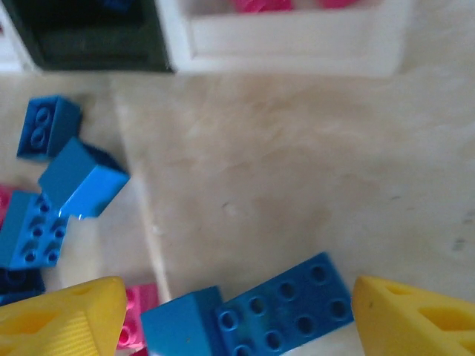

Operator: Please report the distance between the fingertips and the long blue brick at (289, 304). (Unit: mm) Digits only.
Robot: 50
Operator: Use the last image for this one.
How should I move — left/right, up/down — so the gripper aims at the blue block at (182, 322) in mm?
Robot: 26 to the left, then 46 down
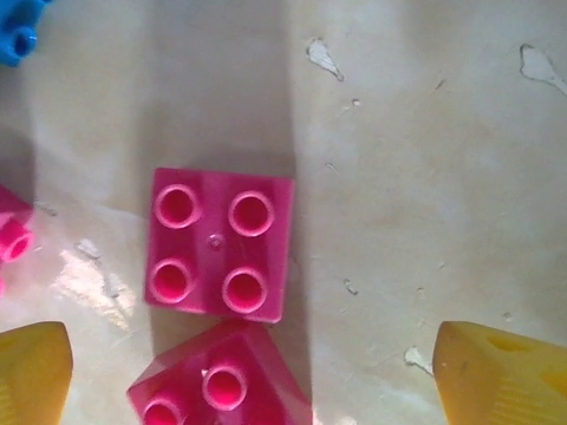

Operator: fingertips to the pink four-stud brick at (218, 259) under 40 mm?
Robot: yes
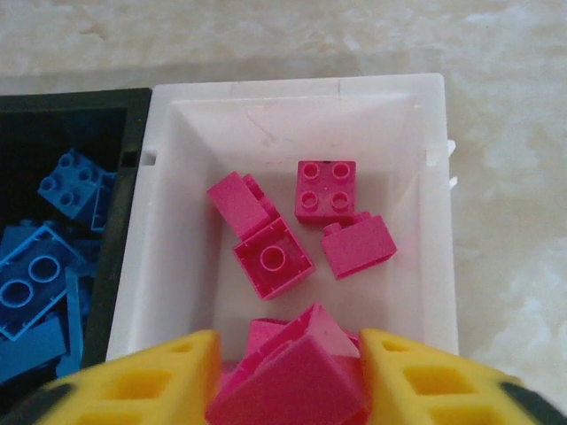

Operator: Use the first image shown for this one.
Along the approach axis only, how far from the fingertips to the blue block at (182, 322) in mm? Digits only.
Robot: 25
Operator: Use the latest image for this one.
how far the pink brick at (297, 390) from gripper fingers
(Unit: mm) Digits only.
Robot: 15
